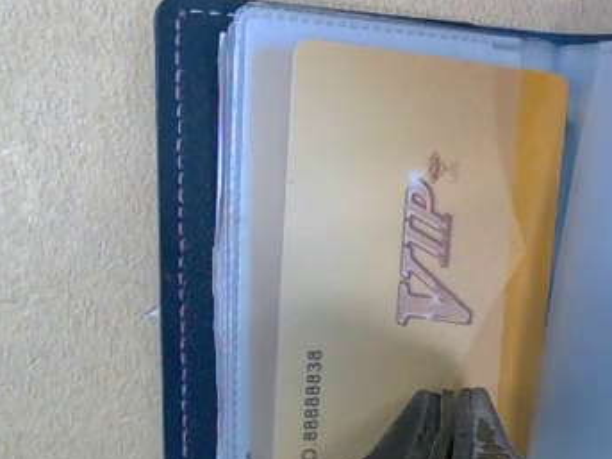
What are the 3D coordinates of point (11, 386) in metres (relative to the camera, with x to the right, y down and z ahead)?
(-0.051, 0.029, 0.152)

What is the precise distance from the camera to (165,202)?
0.15m

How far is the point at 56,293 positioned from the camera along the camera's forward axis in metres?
0.15

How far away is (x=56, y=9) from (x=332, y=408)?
0.278 feet

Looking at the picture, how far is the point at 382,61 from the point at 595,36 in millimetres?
50

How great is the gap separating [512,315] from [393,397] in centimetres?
2.8

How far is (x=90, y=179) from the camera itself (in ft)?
0.49

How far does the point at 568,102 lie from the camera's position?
142mm

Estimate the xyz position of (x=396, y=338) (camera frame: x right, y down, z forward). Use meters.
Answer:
(0.017, 0.021, 0.145)

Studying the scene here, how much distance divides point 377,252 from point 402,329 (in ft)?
0.05

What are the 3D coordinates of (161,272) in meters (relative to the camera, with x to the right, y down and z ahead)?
(-0.026, 0.008, 0.152)

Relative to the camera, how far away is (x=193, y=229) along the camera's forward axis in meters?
0.15

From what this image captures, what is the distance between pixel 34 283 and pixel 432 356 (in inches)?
2.86

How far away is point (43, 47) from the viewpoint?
148mm

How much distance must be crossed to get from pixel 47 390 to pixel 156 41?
6.6cm

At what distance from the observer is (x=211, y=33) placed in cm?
14.6

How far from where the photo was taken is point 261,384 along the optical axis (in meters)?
0.14

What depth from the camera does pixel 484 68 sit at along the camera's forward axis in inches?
5.54
